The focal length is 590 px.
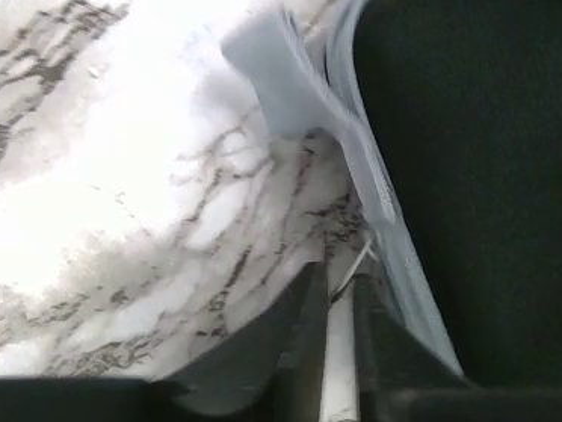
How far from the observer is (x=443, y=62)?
129 mm

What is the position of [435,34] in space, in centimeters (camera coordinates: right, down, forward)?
(3.5, -4.0, 13.0)

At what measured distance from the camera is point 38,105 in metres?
0.16

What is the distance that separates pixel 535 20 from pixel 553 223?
0.05 meters

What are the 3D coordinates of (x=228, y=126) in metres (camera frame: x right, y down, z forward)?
(-0.014, -0.024, 0.171)

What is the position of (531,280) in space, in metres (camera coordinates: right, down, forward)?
(0.056, 0.016, 0.128)

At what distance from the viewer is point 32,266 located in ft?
0.54

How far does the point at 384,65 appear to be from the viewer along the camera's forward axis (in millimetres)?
132

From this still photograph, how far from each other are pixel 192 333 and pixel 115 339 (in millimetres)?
20

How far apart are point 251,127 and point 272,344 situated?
0.278 ft

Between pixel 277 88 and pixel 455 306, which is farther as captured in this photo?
pixel 277 88

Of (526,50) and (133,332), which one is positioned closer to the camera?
(526,50)

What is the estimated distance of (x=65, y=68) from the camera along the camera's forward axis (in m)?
0.16

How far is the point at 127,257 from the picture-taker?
168 millimetres

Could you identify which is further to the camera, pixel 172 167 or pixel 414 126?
pixel 172 167

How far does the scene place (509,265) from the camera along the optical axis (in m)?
0.13

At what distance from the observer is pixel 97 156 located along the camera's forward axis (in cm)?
16.6

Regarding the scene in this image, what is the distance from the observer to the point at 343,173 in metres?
0.18

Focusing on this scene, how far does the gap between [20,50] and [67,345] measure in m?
0.08

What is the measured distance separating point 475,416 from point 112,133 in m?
0.15

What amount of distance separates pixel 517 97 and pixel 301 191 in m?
0.07
